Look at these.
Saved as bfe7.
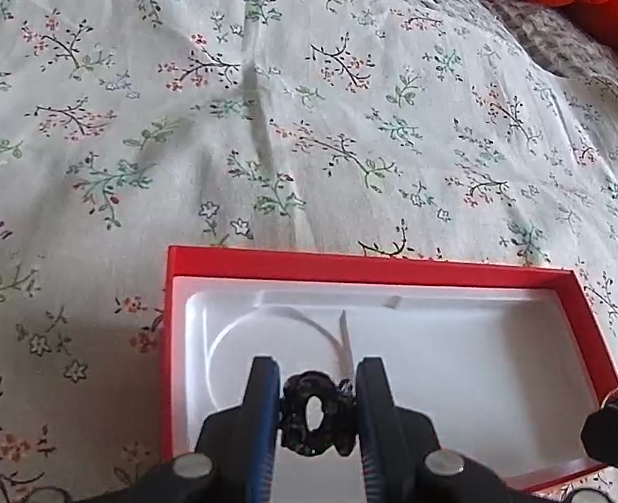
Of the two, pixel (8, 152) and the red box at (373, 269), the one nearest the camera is the red box at (373, 269).
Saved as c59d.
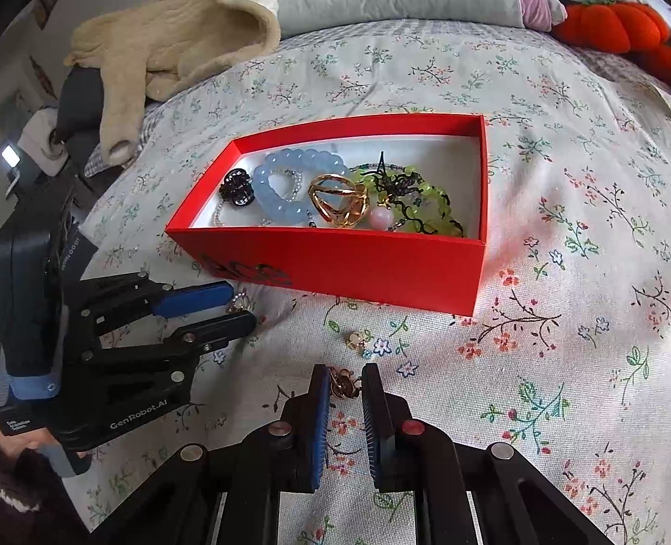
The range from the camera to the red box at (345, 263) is 5 in.
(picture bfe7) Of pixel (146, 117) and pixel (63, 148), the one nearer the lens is pixel (63, 148).
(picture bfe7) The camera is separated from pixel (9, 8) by 11 in.
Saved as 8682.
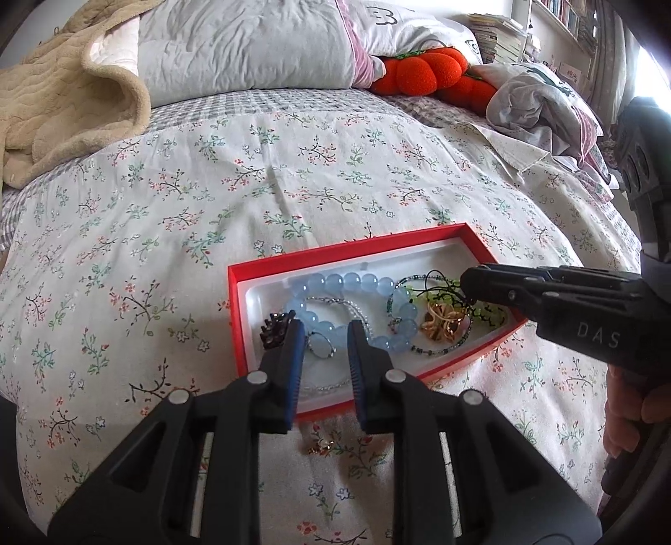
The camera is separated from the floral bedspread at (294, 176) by 12 in.
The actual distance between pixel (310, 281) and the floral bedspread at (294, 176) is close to 8 in.
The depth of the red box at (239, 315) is 5 in.
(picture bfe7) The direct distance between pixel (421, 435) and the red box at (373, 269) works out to 4 in.
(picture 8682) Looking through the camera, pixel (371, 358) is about 4 in away.
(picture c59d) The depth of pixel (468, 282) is 4 in.
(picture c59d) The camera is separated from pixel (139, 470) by 5 in.
